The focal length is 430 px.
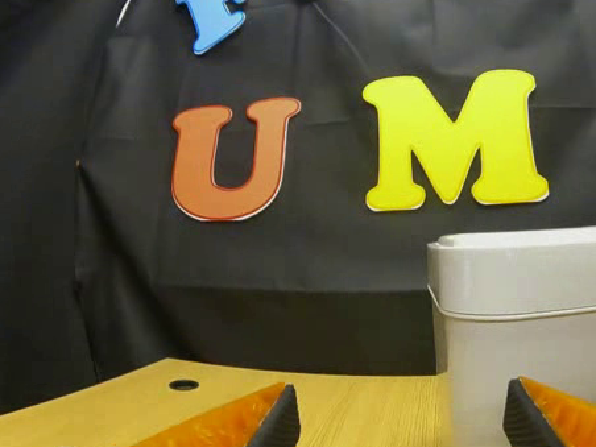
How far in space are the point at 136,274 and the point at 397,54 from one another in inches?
29.24

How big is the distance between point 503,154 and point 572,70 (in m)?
0.25

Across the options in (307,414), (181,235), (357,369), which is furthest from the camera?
(181,235)

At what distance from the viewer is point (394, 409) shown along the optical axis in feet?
1.68

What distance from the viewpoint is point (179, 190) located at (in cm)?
85.9

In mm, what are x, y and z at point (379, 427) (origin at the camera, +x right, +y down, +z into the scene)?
(85, 289, 462)

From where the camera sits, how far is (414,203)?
0.71 m

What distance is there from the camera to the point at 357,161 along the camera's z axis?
75.0 cm

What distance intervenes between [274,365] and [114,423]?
340 millimetres

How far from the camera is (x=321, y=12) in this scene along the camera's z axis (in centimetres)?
83.2

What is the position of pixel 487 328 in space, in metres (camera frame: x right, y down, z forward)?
(0.088, 0.059, 0.182)

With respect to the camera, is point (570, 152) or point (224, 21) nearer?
point (570, 152)

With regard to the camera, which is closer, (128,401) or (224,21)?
(128,401)

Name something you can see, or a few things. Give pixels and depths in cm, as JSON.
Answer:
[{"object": "bin", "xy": [570, 361], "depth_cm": 16.7}]

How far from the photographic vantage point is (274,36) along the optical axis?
86.3cm

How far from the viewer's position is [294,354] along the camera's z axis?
2.372ft

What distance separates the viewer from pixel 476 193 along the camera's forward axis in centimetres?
67.5

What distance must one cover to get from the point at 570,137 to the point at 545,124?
5.4cm
